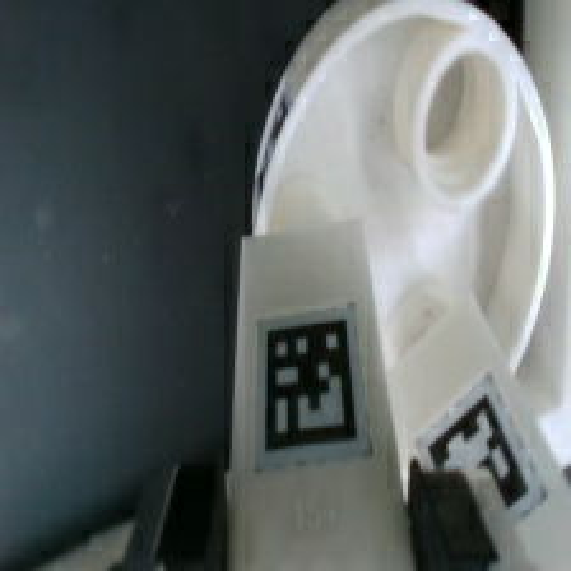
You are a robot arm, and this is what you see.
The camera sees the round white seat located at (383, 154) at a depth of 5.7 in.
Seen from the camera, the spot at (192, 54) lies at a depth of 5.5 in.
The estimated depth of the spot at (207, 128) from the camera is 5.7 in.
The depth at the spot at (511, 172) is 5.9 in.
The distance between the camera and the spot at (447, 146) comes out to 5.8 in.
Looking through the camera, the spot at (47, 59) is about 5.3 in away.
The nearer to the camera, of the spot at (19, 546) and the spot at (536, 230), is the spot at (536, 230).
Straight-line distance, the spot at (192, 54) to the spot at (47, 59): 1.9 in.
